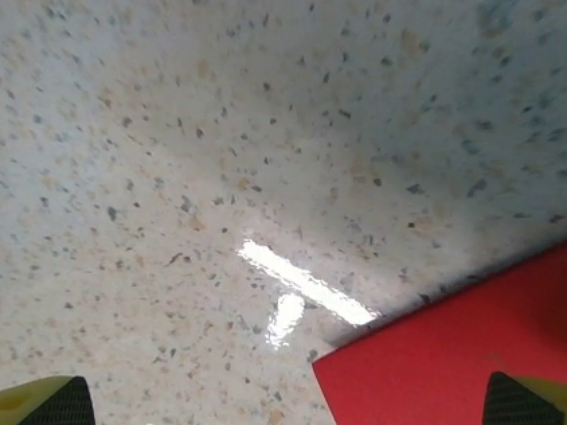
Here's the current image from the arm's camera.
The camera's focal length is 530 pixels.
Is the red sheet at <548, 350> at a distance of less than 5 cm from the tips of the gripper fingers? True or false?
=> false
